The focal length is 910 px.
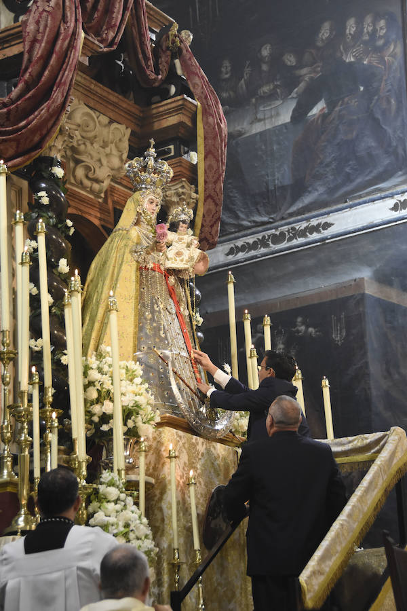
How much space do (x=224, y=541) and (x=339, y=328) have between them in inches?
264

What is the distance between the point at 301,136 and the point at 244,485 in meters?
8.66

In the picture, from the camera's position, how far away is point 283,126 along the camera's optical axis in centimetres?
1230

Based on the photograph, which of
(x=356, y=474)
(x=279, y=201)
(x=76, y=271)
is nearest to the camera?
(x=76, y=271)

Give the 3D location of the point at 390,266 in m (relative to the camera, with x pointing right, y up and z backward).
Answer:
(2.24, 0.47, -10.97)

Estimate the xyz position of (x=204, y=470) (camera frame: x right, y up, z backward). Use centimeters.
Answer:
(1, -101, -561)

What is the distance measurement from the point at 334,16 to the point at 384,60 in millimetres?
954

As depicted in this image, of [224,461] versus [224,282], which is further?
[224,282]

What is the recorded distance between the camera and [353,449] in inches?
201

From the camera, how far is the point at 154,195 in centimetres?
636

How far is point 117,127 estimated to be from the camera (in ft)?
23.1

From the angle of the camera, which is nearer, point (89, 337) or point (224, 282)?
point (89, 337)

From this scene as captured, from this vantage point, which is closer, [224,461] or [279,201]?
[224,461]

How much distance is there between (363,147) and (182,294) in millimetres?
5824

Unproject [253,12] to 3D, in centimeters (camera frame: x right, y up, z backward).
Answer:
(68, 399, -1246)

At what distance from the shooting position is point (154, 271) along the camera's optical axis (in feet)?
20.4

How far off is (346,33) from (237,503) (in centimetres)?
904

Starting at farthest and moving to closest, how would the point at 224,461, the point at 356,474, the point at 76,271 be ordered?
the point at 356,474, the point at 224,461, the point at 76,271

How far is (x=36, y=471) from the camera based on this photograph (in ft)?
13.4

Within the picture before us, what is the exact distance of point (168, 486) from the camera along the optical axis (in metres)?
5.22

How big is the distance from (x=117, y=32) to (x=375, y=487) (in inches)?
155

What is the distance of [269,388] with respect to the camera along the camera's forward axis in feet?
16.6

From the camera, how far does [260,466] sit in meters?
4.07
